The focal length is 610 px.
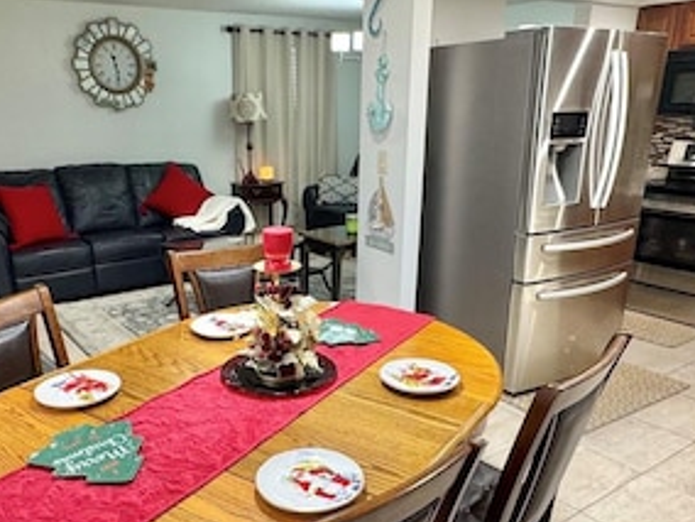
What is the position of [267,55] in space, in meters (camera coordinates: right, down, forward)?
(-0.84, -2.01, 6.32)

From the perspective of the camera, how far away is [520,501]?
1344mm

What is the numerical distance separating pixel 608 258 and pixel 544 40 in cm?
119

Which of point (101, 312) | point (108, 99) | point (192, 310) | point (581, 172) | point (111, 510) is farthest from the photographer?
point (108, 99)

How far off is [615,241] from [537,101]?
930 mm

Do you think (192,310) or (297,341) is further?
(192,310)

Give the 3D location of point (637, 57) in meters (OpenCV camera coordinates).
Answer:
(1.34, -0.93, 3.14)

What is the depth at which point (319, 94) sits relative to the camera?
682cm

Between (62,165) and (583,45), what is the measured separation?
4196mm

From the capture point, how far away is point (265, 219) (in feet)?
20.3

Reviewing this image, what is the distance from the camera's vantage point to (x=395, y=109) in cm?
334

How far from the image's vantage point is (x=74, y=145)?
528 cm

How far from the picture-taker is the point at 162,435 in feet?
4.23

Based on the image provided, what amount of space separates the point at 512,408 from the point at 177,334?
191cm

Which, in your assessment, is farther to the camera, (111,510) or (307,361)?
(307,361)

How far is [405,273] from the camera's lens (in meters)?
3.48

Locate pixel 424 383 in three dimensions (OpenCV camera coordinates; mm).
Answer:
(186, 318, 1545)

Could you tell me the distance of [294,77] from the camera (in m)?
6.58

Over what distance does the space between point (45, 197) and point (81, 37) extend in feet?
4.74

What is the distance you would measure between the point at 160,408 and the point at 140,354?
0.37 metres

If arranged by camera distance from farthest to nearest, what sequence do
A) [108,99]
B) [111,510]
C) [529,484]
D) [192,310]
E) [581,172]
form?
[108,99], [581,172], [192,310], [529,484], [111,510]

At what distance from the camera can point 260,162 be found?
21.1 feet

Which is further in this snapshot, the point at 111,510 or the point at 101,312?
the point at 101,312
